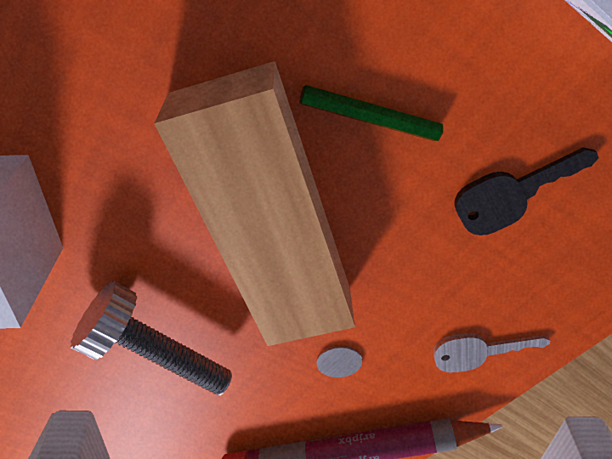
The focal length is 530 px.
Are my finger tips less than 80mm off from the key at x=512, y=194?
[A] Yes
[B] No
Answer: B
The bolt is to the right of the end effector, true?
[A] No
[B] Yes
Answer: A
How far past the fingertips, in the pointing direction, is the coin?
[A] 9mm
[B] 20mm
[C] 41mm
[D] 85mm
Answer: D
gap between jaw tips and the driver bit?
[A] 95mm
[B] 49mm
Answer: A
